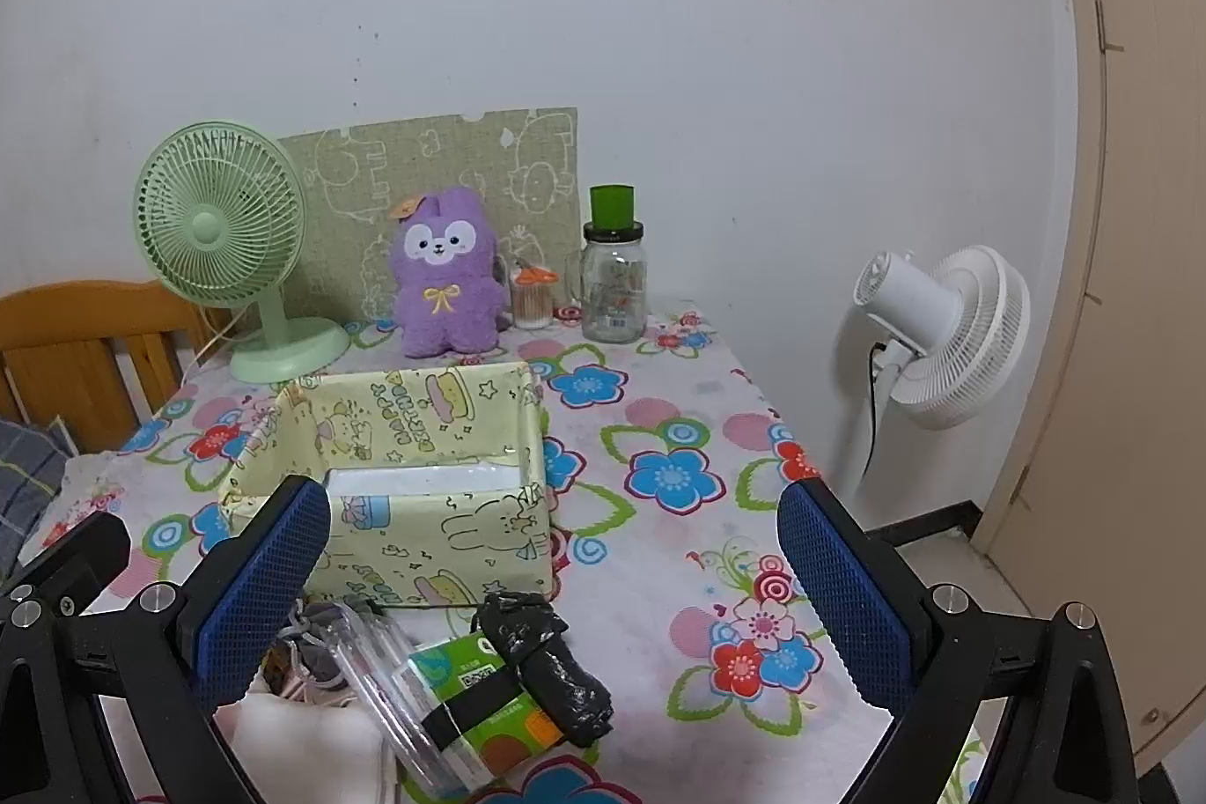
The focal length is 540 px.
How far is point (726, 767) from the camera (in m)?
0.19
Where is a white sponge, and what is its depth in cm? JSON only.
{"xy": [315, 755], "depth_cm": 18.3}
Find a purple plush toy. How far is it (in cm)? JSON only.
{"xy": [446, 273], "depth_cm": 64.0}
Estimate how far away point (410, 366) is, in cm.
62.9
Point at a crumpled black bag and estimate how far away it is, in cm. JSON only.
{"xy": [547, 661], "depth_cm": 23.4}
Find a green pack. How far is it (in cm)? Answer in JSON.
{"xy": [489, 697], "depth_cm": 21.0}
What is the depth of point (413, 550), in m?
0.28
